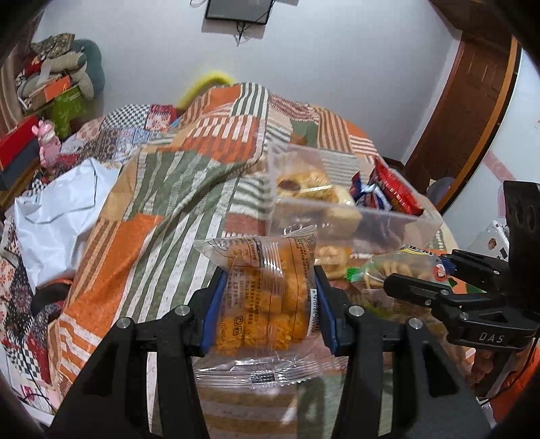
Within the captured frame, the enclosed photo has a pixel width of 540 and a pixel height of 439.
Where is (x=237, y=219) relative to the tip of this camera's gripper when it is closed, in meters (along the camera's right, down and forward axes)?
(-0.041, -0.033, 0.128)

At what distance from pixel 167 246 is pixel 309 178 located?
7.37 inches

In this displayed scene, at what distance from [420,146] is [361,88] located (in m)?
1.00

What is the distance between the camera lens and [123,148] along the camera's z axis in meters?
0.63

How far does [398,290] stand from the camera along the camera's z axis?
0.12 m

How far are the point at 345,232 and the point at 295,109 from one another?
59.8 centimetres

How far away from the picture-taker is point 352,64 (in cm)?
119.0

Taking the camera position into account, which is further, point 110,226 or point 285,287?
point 110,226

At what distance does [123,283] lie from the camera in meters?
0.18

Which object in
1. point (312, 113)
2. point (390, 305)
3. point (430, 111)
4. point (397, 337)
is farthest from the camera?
point (430, 111)

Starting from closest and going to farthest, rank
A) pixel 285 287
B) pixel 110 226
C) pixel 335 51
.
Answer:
pixel 285 287 < pixel 110 226 < pixel 335 51

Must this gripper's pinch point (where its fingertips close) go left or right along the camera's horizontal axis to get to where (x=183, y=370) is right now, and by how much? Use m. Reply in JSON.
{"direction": "left", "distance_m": 0.025}

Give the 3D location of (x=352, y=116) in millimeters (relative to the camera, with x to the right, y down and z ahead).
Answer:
(720, -897, 1569)

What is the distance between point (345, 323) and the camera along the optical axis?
2.78 inches

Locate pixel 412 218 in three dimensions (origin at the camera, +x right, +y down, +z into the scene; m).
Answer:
(0.178, 0.001, 0.216)

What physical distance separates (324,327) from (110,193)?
1.281 feet

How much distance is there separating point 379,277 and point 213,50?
1498 millimetres

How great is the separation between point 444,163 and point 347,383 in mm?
2279

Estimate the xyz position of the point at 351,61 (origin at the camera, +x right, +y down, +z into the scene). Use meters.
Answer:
(0.626, -1.211, 1.170)

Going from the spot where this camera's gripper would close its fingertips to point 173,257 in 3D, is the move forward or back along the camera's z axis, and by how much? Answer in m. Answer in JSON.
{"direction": "forward", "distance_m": 0.075}

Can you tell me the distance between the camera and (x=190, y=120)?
1.938 ft

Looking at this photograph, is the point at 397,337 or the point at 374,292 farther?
the point at 374,292

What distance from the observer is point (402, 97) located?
1430 mm

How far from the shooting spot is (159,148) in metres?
0.30

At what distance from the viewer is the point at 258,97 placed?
0.58 m

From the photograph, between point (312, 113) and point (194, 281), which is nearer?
point (194, 281)

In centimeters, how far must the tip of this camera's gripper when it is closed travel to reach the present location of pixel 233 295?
3.9
